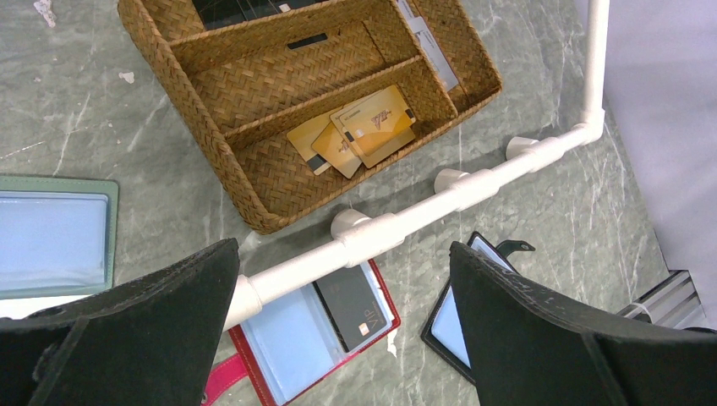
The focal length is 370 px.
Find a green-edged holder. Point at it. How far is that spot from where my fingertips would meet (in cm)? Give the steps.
Where the fingertips would meet: pixel (342, 248), depth ≈ 14.9 cm
Green-edged holder: pixel (51, 246), depth ≈ 27.0 cm
Forward = object depth − fingertip depth = 27.0 − 14.9 = 12.1 cm
Right of the fingertips ≈ -22.4 cm
Down from the fingertips ≈ 1.4 cm
Total distance = √(forward² + right² + down²) = √(12.1² + (-22.4)² + 1.4²) = 25.5 cm
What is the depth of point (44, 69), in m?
0.30
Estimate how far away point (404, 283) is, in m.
0.41
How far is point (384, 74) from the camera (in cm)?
37.8
